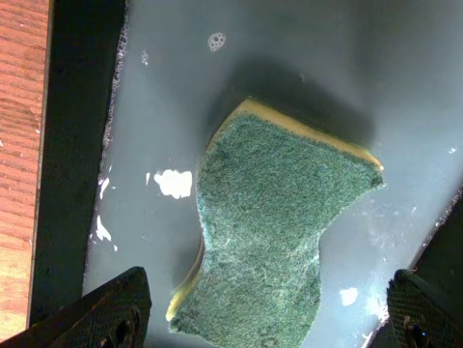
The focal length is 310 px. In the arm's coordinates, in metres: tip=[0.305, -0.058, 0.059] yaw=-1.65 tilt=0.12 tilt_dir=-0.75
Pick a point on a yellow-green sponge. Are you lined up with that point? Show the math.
Yellow-green sponge: pixel (283, 174)
Spot straight below the gripper: (262, 233)
Offset right in the picture ≈ 0.007 m
Offset up in the picture ≈ 0.025 m
Picture right, in the arm's axes = (cos(yaw), sin(yaw)) = (cos(-1.65), sin(-1.65)) = (-0.079, -0.997)
Picture up, in the arm's axes = (-sin(yaw), cos(yaw)) = (0.997, -0.079)
Move = offset right × picture right + offset up × picture up = 0.007 × (-0.079, -0.997) + 0.025 × (0.997, -0.079) = (0.024, -0.009) m
New position = tip + move = (0.305, -0.058) + (0.024, -0.009) = (0.329, -0.067) m
Length of the move = √(0.024² + (-0.009)²) = 0.026 m
Lined up (within 0.02 m)? 0.026 ≥ 0.02, so no
